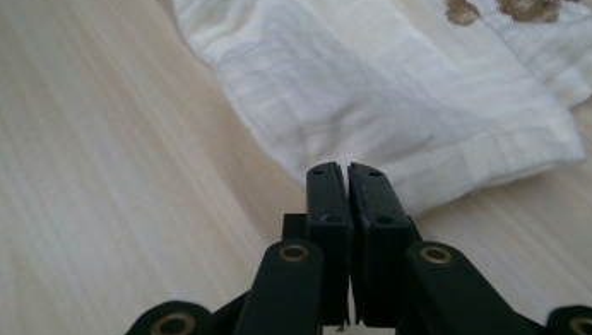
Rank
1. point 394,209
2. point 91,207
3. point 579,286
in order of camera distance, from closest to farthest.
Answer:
1. point 394,209
2. point 579,286
3. point 91,207

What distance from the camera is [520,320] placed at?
5.1 centimetres

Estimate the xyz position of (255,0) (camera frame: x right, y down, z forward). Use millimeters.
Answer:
(-18, -77, 172)

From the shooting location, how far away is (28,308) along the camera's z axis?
0.438 ft

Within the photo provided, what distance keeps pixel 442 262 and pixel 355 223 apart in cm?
2.2

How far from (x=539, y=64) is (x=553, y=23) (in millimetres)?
27

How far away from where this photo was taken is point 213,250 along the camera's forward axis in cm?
13.8

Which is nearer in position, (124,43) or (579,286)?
(579,286)

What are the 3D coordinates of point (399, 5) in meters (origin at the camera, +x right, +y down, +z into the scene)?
(0.044, -0.069, 0.156)

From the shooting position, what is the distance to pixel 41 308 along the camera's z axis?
0.438 ft

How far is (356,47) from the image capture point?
0.515ft

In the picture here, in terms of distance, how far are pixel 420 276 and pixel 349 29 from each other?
12.7cm

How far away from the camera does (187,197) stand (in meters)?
0.147

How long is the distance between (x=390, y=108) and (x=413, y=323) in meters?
0.072

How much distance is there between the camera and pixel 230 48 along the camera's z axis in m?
0.165

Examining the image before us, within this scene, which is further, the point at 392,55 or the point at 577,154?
the point at 392,55

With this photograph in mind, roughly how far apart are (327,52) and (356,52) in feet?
0.046

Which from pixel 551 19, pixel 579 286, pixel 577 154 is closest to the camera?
pixel 577 154

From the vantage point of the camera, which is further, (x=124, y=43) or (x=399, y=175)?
(x=124, y=43)

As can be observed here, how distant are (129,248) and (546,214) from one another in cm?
15.8

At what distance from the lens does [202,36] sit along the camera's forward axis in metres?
0.176

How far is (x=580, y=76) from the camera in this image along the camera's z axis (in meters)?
0.157

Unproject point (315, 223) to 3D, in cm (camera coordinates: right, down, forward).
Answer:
(0.4, 1.1, 7.4)
